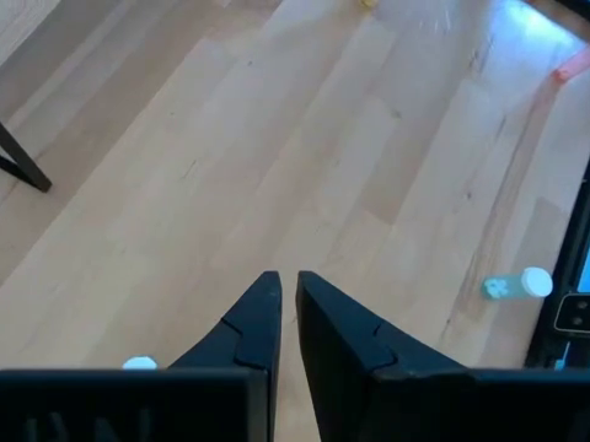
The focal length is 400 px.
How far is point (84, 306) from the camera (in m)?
0.345
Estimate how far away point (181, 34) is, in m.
0.430
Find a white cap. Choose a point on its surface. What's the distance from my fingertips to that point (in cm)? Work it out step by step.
Where the fingertips would meet: pixel (283, 294), depth ≈ 11.0 cm
White cap: pixel (536, 278), depth ≈ 36.3 cm
Forward = object depth − fingertip depth = 36.3 − 11.0 = 25.3 cm
Right of the fingertips ≈ 25.7 cm
Down from the fingertips ≈ 3.0 cm
Total distance = √(forward² + right² + down²) = √(25.3² + 25.7² + 3.0²) = 36.2 cm
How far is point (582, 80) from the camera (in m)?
0.518
